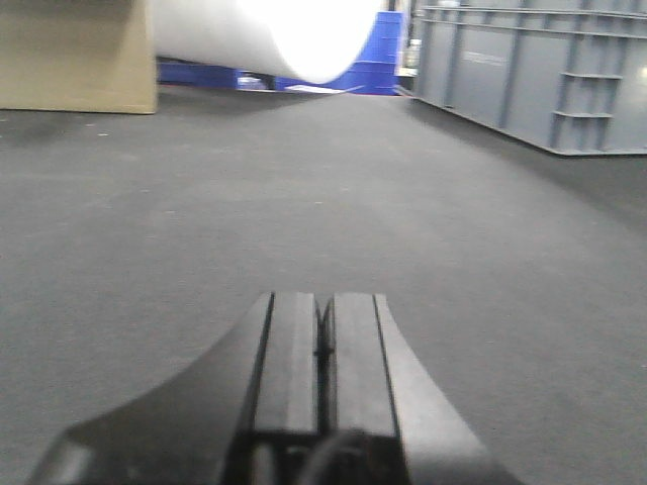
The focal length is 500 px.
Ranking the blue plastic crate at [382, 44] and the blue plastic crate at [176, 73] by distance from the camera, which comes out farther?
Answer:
the blue plastic crate at [382, 44]
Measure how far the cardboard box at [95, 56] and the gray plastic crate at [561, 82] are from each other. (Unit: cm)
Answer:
80.1 cm
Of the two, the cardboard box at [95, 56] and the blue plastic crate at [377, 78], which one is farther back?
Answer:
the blue plastic crate
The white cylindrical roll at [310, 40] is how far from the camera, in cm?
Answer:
110.6 cm
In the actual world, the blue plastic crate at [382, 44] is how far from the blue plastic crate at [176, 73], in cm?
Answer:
65.5 cm
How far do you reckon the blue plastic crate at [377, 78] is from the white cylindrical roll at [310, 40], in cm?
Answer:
52.7 cm
